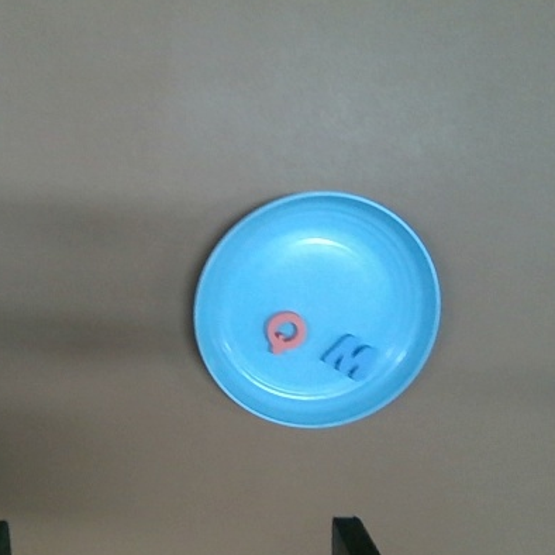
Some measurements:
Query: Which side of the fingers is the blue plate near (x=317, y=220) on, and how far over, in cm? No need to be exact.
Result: right by 10 centimetres
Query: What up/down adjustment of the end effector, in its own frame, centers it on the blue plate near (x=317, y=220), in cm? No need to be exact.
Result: up by 11 centimetres
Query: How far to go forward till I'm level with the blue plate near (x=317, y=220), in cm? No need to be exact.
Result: 29 centimetres
